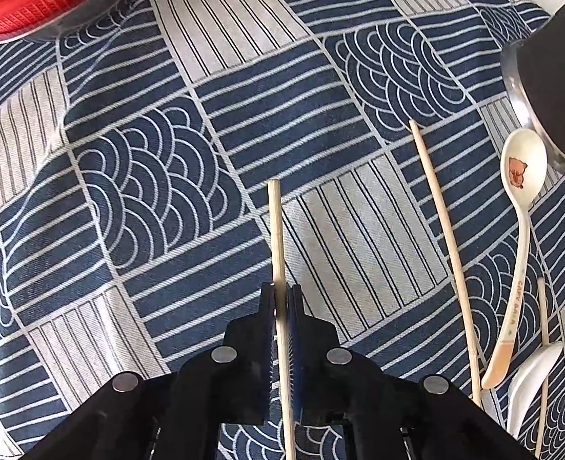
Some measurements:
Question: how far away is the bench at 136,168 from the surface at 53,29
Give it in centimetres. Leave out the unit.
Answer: 11.1

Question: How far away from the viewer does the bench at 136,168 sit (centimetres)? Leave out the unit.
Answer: 14.2

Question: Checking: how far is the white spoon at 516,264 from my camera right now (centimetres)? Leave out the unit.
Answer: 14.2

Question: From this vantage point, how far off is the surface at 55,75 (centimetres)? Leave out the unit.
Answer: 14.1

